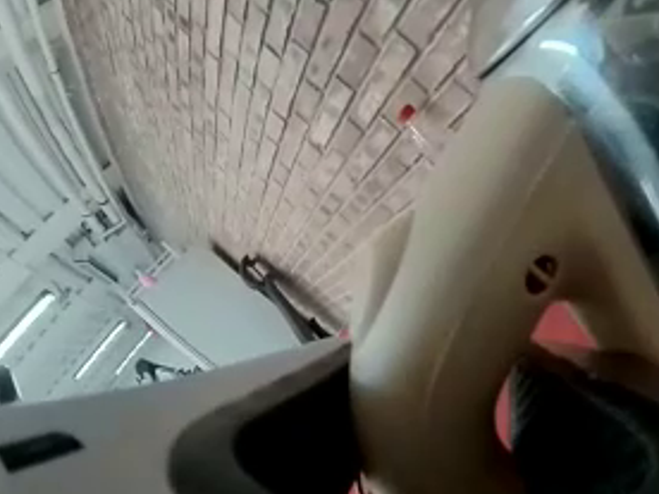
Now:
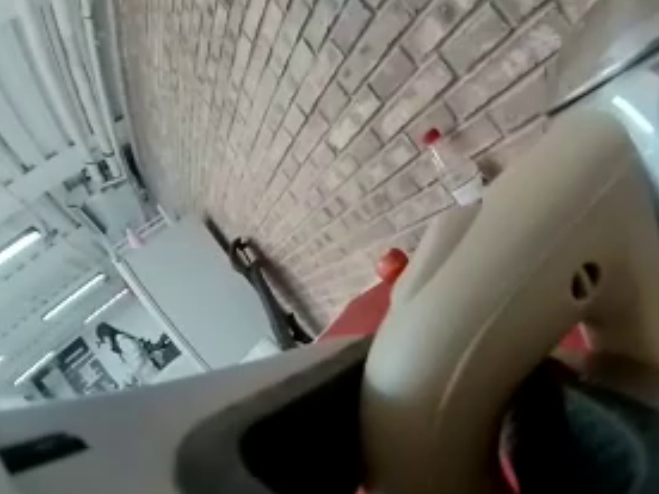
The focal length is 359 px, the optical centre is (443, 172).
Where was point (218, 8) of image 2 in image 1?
[178, 33]
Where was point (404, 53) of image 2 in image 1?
[364, 38]
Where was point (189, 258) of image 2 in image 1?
[203, 286]
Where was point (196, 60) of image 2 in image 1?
[169, 90]
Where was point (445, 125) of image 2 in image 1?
[417, 99]
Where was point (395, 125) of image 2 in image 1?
[370, 110]
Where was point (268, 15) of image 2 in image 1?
[228, 29]
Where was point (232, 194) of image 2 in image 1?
[231, 214]
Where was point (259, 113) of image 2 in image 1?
[239, 128]
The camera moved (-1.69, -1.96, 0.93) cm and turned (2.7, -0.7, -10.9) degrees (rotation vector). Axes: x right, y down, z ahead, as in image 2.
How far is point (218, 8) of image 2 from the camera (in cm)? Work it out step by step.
In image 1: (178, 33)
Lens distortion: too large to triangulate
Estimated depth: about 78.8 cm
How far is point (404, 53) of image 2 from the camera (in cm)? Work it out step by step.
In image 1: (364, 38)
Lens distortion: small
Corrected for the turn = (364, 38) rotated by (-2.7, 0.7, 10.9) degrees = (394, 45)
Disparity in x = 394 - 404 = -10 px
Pixels from centre = 394 - 443 = -49 px
Depth = (focal length * move right - pixels from centre * move ahead) / disparity = (359 * (-1.69) - (-49) * 0.93) / (-10) = (-606.71 - (-45.57)) / (-10) = -561.14 / (-10) = 56.1 cm
